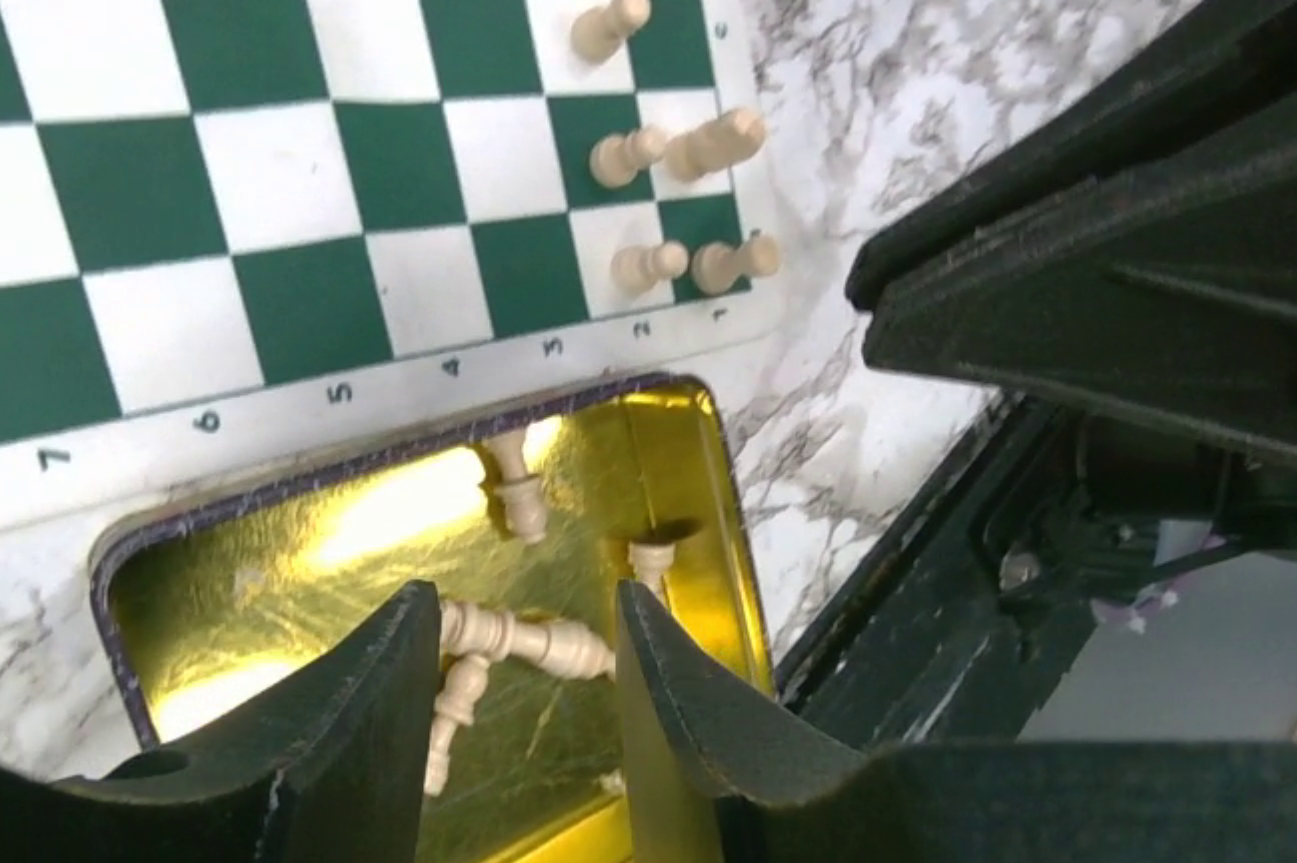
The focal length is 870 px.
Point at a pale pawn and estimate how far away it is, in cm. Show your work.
Location: (726, 260)
Edge pixels: (692, 277), (779, 246)
Size in the image = sqrt((779 - 692)^2 + (277 - 246)^2) = 92 px
True size ≈ 3.3 cm
Distance = focal length * true size / size in the image = 870 * 3.3 / 92 = 31.2 cm
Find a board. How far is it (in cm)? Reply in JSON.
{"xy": [144, 244], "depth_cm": 22.3}
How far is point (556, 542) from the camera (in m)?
0.287
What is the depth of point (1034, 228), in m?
0.130
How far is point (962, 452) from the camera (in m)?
0.404
